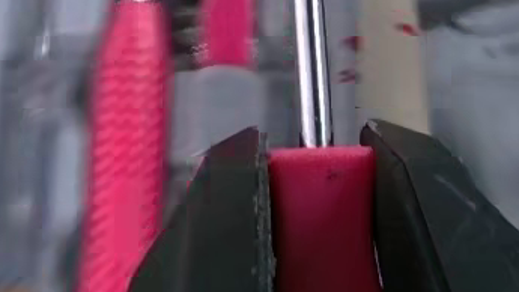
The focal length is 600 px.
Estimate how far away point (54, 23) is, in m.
0.17
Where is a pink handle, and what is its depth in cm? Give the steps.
Pixel: (133, 68)
Edges: (89, 172), (165, 178)
Size in the image = √((165 − 89)² + (178 − 172)²) = 76 px
Actual size ≈ 2.1 cm
Depth = focal length × actual size / size in the image = 600 × 2.1 / 76 = 16.6 cm
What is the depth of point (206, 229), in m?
0.07
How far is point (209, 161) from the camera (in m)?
0.08
